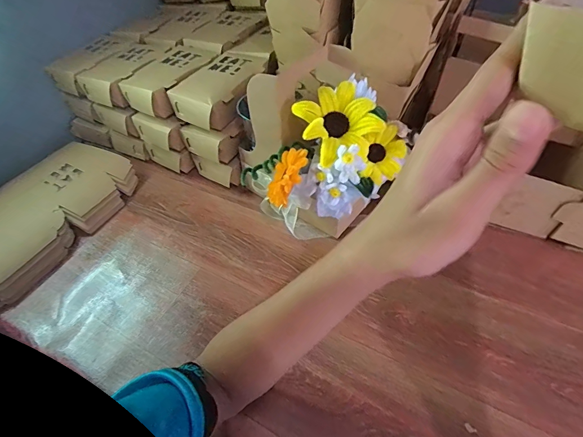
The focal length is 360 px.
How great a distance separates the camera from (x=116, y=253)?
533mm

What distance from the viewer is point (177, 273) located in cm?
50.8

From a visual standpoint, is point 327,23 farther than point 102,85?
No

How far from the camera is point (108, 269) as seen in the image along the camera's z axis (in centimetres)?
51.0

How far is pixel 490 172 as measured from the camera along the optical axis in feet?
0.572

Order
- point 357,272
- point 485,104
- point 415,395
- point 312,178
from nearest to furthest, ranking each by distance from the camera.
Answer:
point 485,104 < point 357,272 < point 415,395 < point 312,178

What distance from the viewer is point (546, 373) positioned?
40.4 centimetres

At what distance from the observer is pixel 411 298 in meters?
0.467

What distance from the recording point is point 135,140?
2.084ft

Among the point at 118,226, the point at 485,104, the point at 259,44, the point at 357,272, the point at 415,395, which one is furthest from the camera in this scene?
the point at 259,44

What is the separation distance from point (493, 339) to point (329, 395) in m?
0.196

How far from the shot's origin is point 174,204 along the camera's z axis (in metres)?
0.593

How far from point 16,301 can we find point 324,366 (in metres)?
0.429

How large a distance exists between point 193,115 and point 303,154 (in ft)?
0.645

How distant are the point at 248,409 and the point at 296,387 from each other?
0.183 feet

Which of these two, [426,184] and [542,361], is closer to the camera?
[426,184]

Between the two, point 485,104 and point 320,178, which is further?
point 320,178

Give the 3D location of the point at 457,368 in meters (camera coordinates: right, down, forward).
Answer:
(0.176, 0.161, 0.408)

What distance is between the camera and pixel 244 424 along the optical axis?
375 mm

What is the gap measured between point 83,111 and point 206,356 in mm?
569

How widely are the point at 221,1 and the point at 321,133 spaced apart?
497 mm

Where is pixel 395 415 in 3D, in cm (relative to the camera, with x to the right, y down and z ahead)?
(10.4, 20.0, 38.0)

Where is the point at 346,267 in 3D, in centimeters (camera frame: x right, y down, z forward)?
(3.4, 3.1, 23.1)
